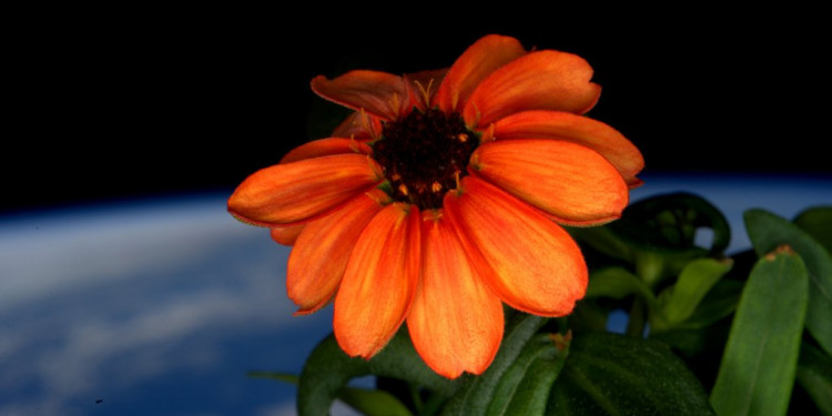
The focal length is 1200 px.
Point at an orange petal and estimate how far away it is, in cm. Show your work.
Pixel: (452, 305)
Opposite edges: (432, 212), (465, 369)
Span in pixels = sqrt((465 - 432)^2 + (369 - 212)^2) = 160 px
Physical span: about 2.4 cm
Depth = focal length * physical span / span in pixels = 1200 * 2.4 / 160 = 18.0 cm
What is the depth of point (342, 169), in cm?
19.1
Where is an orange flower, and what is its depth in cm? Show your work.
Pixel: (445, 199)
Opposite edges: (288, 272), (611, 129)
Span in pixels = sqrt((611 - 288)^2 + (272 - 129)^2) = 353 px
Physical span: about 5.5 cm
Depth = focal length * physical span / span in pixels = 1200 * 5.5 / 353 = 18.7 cm
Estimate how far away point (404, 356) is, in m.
0.231
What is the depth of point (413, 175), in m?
0.189
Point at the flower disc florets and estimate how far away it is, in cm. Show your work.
Pixel: (425, 155)
Opposite edges: (392, 195), (462, 118)
Span in pixels = sqrt((462 - 392)^2 + (195 - 118)^2) = 104 px
Physical span: about 1.7 cm
Depth = focal length * physical span / span in pixels = 1200 * 1.7 / 104 = 19.6 cm
